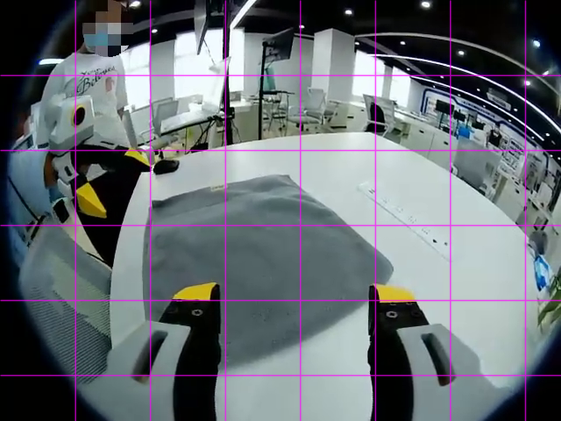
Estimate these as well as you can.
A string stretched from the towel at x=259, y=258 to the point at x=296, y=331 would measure 11.8 cm.
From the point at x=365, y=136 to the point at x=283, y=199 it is 76.6 cm.
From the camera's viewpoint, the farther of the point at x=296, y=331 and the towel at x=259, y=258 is the towel at x=259, y=258.
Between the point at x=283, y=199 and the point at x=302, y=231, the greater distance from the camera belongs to the point at x=283, y=199.
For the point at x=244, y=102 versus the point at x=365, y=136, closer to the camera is the point at x=365, y=136.
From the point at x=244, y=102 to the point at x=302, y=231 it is 255.2 cm.
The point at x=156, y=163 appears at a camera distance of 48.2 cm.
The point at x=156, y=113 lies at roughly 207.7 cm from the camera.
